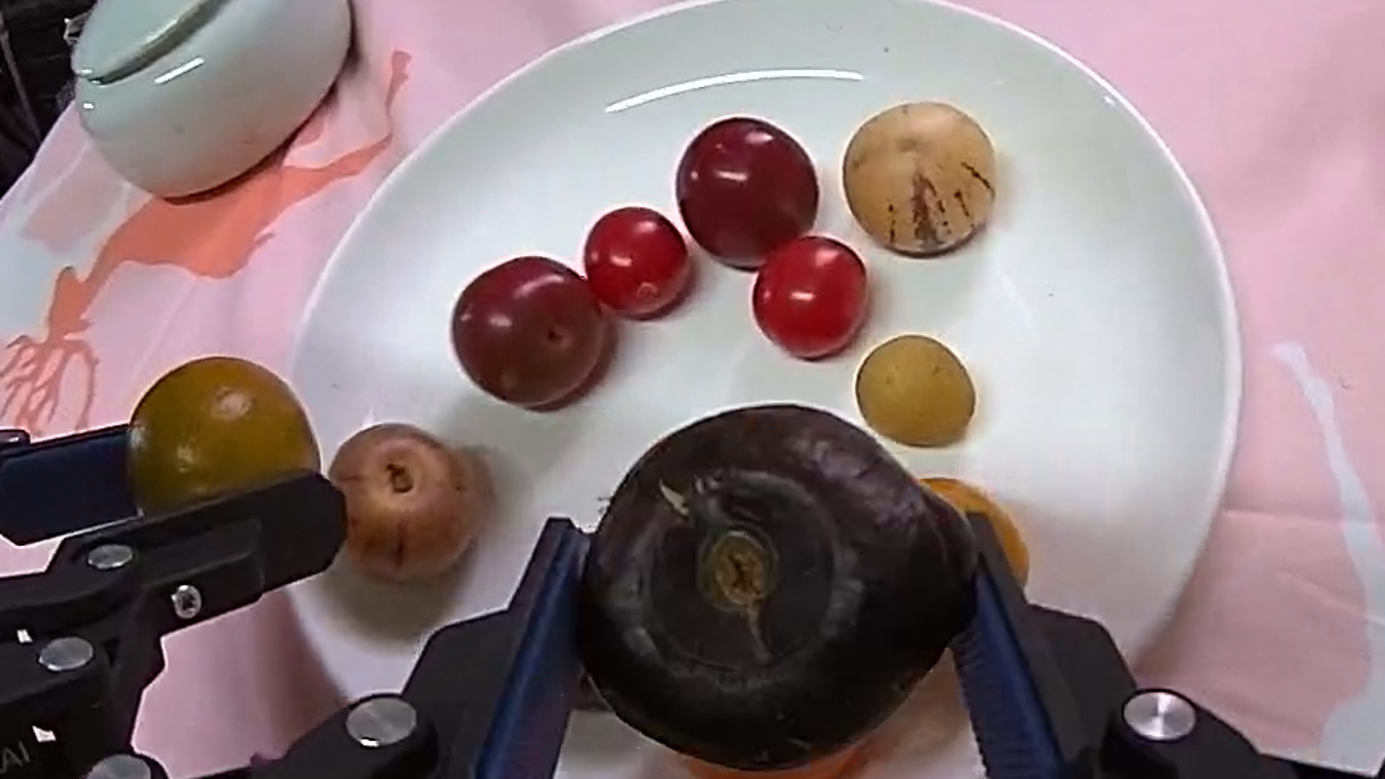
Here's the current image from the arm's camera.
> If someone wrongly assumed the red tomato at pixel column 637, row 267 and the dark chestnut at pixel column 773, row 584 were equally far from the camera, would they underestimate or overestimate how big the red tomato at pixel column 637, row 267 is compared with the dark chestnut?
underestimate
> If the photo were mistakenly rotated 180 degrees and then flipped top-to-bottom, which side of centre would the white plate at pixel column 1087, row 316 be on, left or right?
left
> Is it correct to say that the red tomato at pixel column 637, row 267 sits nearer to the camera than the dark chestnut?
no
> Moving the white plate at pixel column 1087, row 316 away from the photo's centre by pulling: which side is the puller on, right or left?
right
